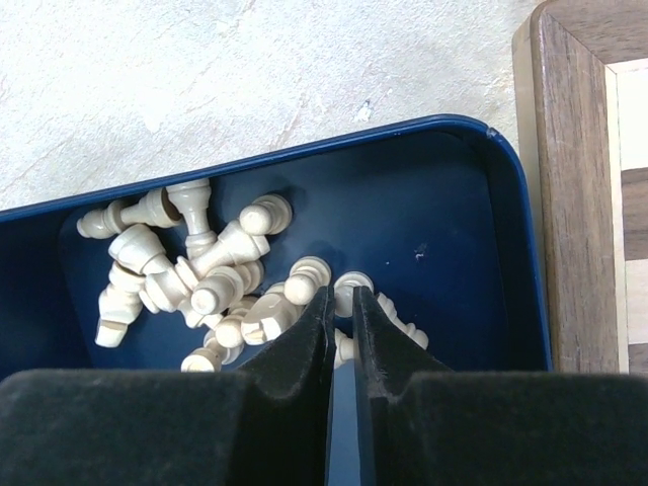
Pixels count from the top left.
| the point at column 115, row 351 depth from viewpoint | 20.0 centimeters. |
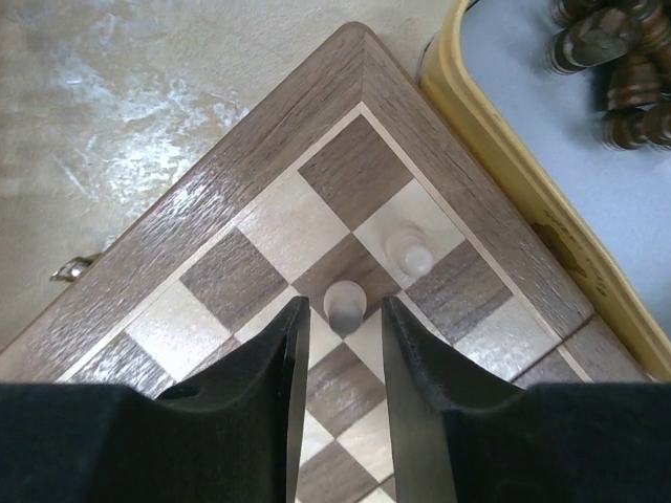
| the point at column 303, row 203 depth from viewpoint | 16.8 centimeters. |
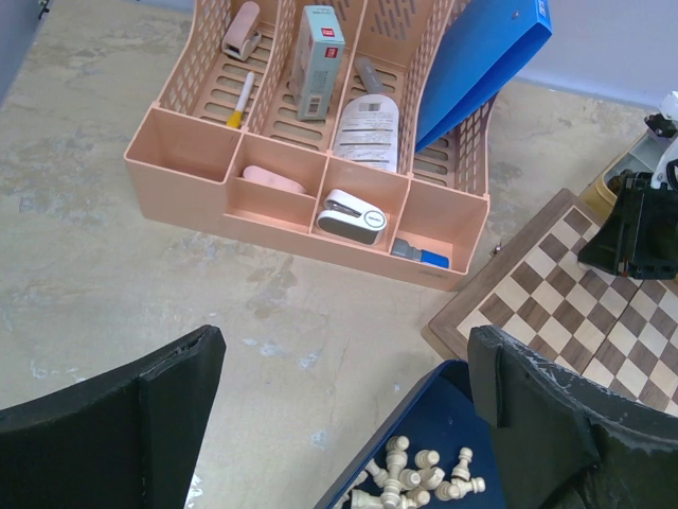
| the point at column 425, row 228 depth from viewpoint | 49.1 centimeters. |
